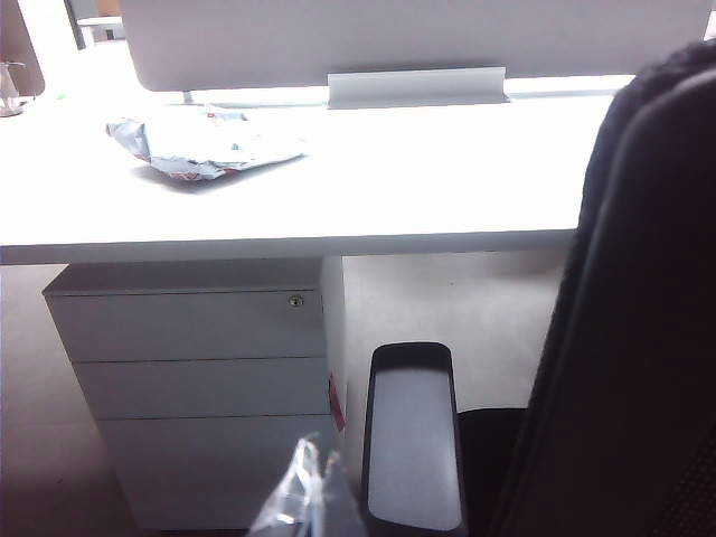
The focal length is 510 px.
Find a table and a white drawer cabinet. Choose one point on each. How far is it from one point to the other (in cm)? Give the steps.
Table: at (369, 190), depth ≈ 63.7 cm
White drawer cabinet: at (196, 382), depth ≈ 82.5 cm
Difference across the image ≈ 39.7 cm
Depth difference = 82.5 - 63.7 = 18.8 cm
Total distance = √(difference across the image² + depth difference²) = √(39.7² + 18.8²) = 43.9 cm
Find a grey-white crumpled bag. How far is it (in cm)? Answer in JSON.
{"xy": [207, 147], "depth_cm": 69.7}
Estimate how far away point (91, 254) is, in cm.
54.1
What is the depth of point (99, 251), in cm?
53.9
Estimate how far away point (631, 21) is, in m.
1.066
